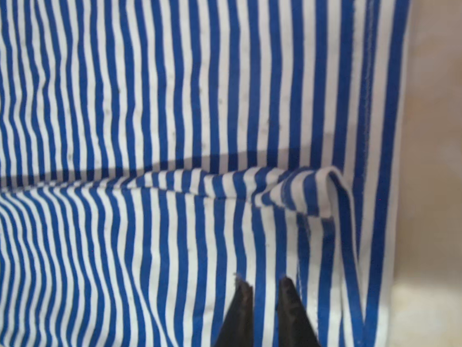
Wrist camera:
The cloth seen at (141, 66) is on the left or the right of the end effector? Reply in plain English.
With respect to the fingers, the cloth seen at (141, 66) is located on the left.
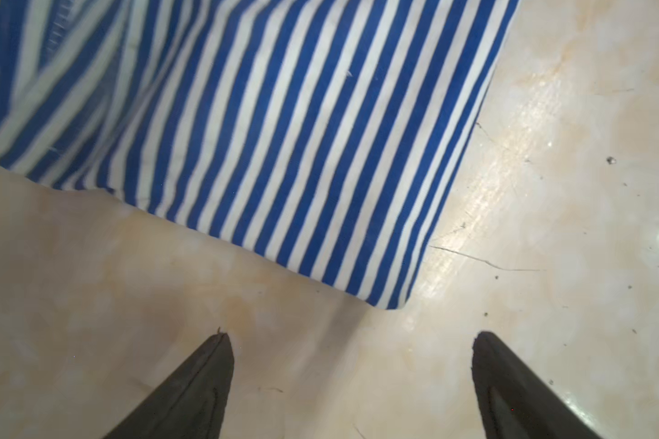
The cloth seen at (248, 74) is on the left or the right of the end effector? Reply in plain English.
With respect to the fingers, the cloth seen at (248, 74) is located on the left.
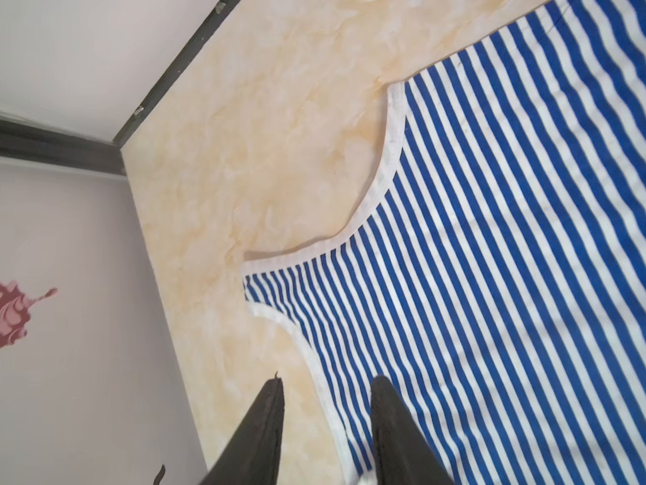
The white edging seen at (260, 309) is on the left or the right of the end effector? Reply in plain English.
With respect to the fingers, the white edging seen at (260, 309) is located on the left.
